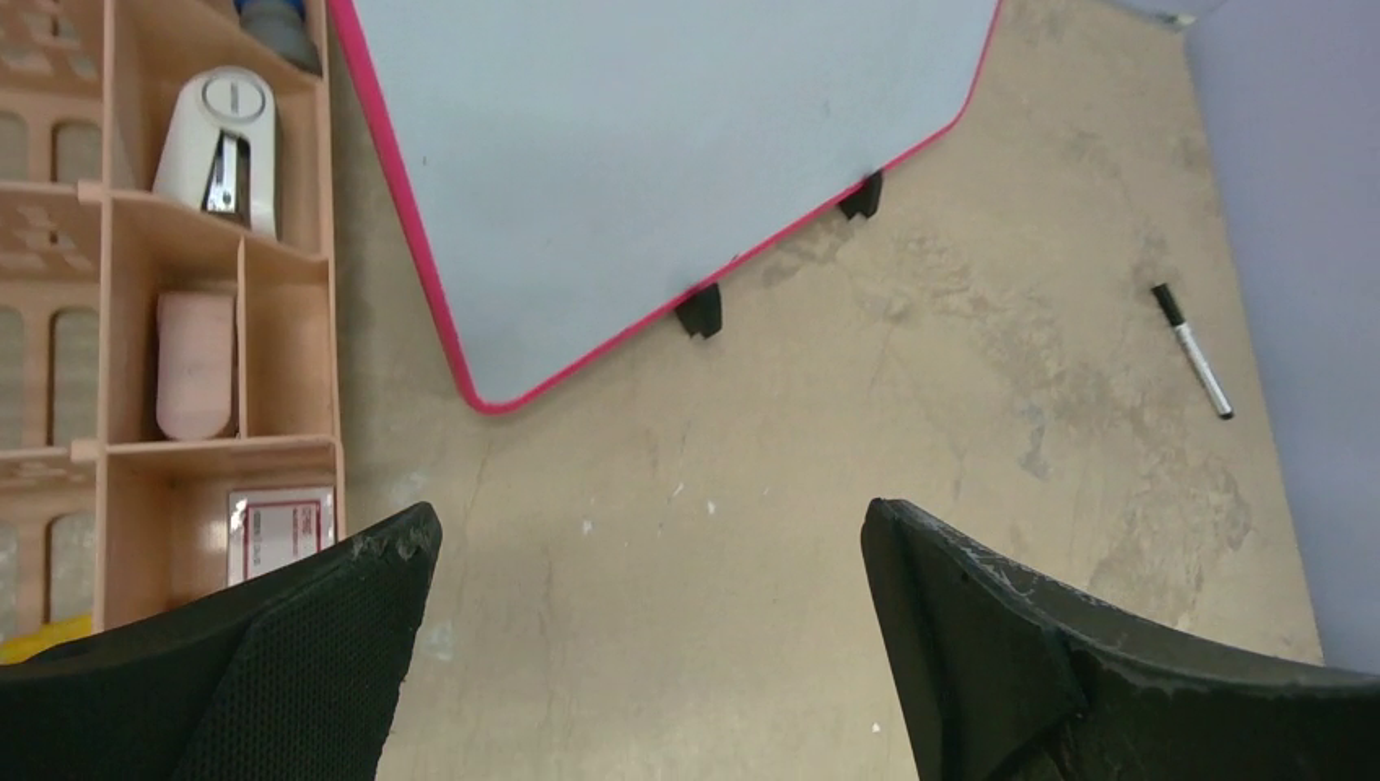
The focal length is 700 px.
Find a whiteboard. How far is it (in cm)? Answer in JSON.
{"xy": [615, 137], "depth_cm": 27.2}
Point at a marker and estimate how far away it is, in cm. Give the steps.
Location: (1162, 288)
Opposite edges: (1157, 285), (1229, 418)
Apparent size = √((1229 − 1157)² + (418 − 285)²) = 151 px
Actual size ≈ 14.4 cm
Distance = focal length × actual size / apparent size = 700 × 14.4 / 151 = 66.8 cm
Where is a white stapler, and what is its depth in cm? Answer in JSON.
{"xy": [217, 163], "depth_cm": 26.2}
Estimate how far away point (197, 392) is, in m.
0.245
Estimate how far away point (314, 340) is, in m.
0.301
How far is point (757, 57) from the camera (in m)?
0.306
